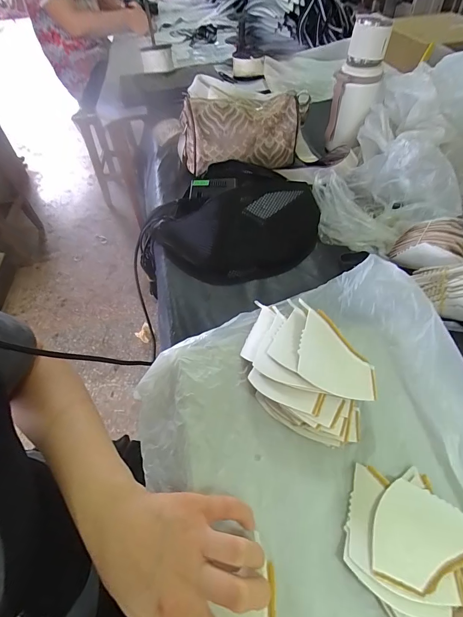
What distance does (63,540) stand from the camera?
0.300 m

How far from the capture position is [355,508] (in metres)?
0.275

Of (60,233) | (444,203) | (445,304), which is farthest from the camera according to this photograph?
(60,233)

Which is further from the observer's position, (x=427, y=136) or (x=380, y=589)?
(x=427, y=136)

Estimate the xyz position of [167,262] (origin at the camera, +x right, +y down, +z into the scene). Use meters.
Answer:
(-0.102, -0.072, 0.512)

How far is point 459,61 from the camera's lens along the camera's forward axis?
563mm

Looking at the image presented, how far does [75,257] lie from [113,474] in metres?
1.560

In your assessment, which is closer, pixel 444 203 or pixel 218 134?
pixel 444 203

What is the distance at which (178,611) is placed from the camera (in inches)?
8.60

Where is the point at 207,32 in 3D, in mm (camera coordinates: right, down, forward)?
(-100, -1139, 1335)

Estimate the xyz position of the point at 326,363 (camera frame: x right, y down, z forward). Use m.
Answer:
(0.093, 0.054, 0.317)

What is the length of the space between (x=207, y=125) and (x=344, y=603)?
2.298 ft

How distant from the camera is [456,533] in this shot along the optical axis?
256 millimetres

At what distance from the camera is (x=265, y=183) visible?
564mm

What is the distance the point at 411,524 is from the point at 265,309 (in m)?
0.247

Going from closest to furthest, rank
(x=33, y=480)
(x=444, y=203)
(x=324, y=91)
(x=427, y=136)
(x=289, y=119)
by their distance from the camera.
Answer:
1. (x=33, y=480)
2. (x=444, y=203)
3. (x=427, y=136)
4. (x=289, y=119)
5. (x=324, y=91)

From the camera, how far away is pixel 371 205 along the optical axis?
0.596m

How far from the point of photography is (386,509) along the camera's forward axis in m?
0.268

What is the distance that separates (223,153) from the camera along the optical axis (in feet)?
2.091

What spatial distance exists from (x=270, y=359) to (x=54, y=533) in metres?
0.259

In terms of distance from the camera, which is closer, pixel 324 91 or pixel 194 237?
pixel 194 237

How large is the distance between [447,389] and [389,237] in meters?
0.286

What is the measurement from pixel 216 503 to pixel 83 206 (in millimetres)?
1962
